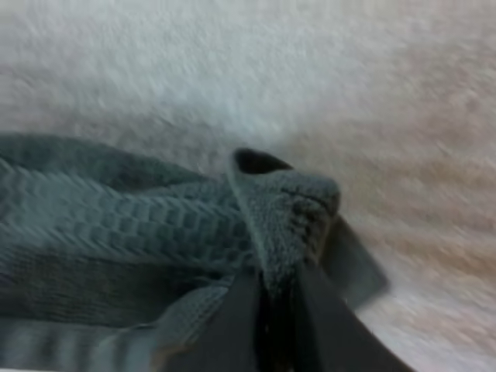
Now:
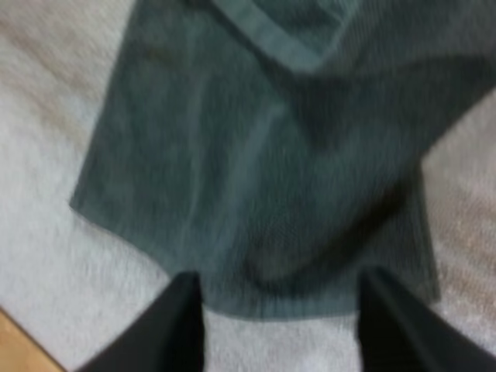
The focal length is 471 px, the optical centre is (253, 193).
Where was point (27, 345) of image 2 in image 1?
out of view
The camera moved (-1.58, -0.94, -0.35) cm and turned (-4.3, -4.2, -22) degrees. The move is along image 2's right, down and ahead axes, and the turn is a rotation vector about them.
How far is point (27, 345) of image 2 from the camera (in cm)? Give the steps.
In image 1: out of view, so can't triangulate
Depth ≈ 36.3 cm
